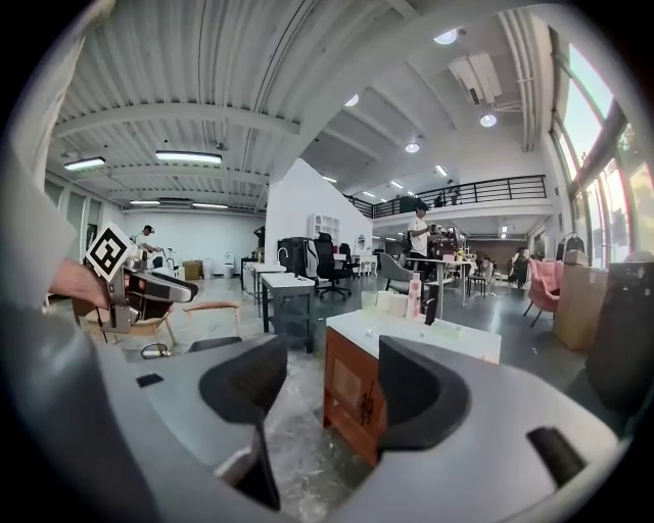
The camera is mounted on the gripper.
Question: Find out if point <316, 232> is farther than 2 m from the camera
Return a boolean.
Answer: True

Question: Find out if point <389, 204> is farther than 3 m from the camera
Return a boolean.
Answer: True

Question: Find out if point <450, 337> is farther than 0.3 m from the camera
Return a boolean.
Answer: True

